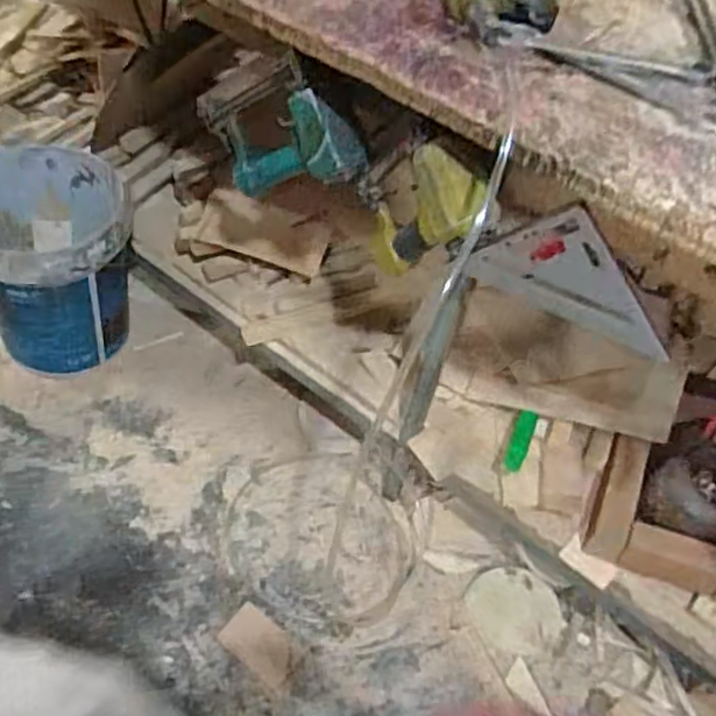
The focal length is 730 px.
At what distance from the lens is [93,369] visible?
4.329 ft

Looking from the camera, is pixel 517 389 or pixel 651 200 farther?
pixel 517 389

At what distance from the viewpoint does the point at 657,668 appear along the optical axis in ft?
3.72

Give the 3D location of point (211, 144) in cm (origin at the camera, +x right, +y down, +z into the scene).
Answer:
(-25.9, -37.1, 129.0)

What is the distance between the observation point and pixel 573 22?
786 mm

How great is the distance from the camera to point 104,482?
1190 millimetres

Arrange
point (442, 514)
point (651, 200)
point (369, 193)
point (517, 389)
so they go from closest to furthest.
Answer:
1. point (651, 200)
2. point (369, 193)
3. point (517, 389)
4. point (442, 514)

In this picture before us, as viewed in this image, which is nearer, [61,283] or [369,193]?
[369,193]

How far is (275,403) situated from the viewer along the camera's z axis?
4.424ft

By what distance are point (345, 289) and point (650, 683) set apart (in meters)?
0.78

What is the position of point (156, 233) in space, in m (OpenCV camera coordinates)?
(-0.367, -0.225, 1.315)

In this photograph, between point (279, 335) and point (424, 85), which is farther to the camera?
point (279, 335)

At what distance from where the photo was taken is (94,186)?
1304mm

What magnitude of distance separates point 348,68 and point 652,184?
28.9cm

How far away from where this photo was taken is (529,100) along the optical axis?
68.3cm

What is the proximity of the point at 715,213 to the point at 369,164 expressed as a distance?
0.36m

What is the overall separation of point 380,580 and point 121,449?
497 millimetres

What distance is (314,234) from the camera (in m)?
1.21

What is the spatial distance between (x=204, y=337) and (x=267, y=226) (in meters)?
0.31

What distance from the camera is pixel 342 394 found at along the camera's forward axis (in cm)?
119.6

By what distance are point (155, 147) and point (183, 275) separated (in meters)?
0.25

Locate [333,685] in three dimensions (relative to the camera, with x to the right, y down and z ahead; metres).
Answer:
(-0.036, 0.486, 1.049)

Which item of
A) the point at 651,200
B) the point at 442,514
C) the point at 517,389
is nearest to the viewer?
the point at 651,200
